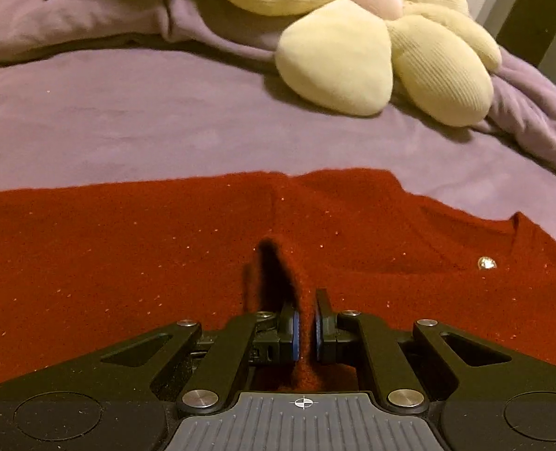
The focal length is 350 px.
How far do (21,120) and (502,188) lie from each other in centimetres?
55.9

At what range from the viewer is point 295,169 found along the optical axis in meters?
0.302

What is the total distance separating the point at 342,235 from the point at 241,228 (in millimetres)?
67

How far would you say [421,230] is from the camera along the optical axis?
0.256 m

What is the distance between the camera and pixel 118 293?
6.25 inches

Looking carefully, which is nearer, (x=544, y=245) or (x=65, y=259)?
(x=65, y=259)

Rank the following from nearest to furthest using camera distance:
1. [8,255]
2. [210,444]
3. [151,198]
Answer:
1. [210,444]
2. [8,255]
3. [151,198]

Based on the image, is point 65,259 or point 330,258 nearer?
point 65,259

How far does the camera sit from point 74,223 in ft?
0.582

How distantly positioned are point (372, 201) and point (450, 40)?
1.142 feet

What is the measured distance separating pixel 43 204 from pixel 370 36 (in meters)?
0.421

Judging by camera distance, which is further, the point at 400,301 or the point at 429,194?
the point at 429,194

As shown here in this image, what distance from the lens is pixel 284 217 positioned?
0.220 meters

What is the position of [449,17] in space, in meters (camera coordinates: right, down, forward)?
(0.282, -0.348, 0.455)

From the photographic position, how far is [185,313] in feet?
0.529

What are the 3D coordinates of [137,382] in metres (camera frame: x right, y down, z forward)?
(-0.031, 0.034, 0.066)

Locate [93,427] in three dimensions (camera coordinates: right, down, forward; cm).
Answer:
(-3.5, 3.7, 5.0)

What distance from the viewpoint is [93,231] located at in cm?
17.8

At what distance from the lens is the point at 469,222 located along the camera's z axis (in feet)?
0.950

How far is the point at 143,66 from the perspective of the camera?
36.0 centimetres

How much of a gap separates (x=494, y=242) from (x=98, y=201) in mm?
325

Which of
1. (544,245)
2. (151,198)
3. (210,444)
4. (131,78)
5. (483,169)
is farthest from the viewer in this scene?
(483,169)

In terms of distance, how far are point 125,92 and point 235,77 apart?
0.143 metres
